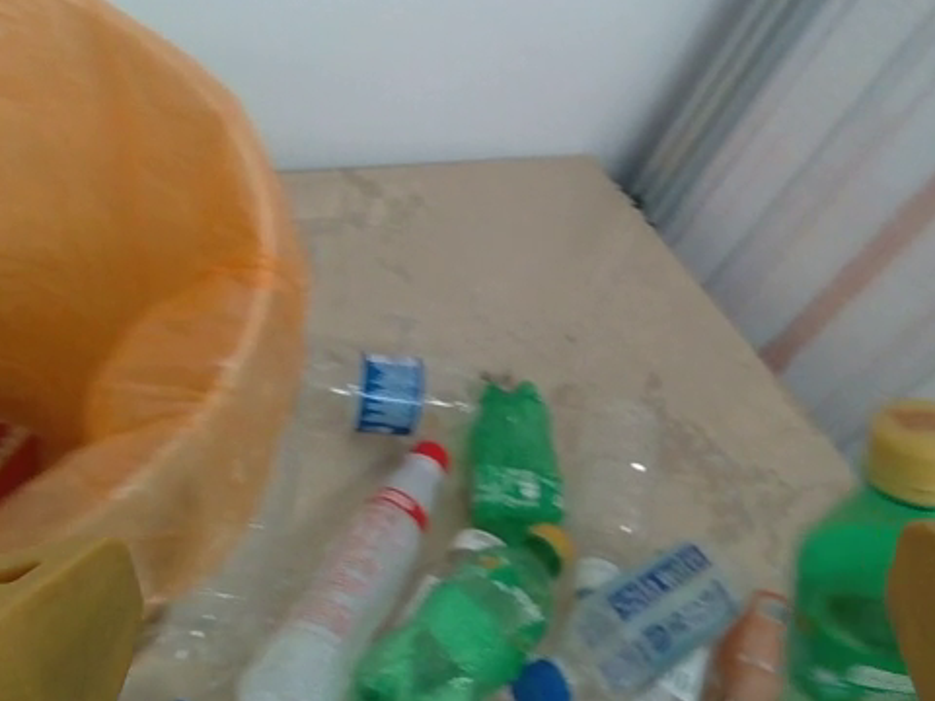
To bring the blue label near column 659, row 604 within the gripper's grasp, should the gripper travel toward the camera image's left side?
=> no
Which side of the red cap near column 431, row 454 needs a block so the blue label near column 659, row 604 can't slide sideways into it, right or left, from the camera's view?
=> right
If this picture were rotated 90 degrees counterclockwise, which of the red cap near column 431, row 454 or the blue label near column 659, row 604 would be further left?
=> the red cap
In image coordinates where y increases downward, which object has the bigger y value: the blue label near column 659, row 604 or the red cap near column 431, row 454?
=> the blue label
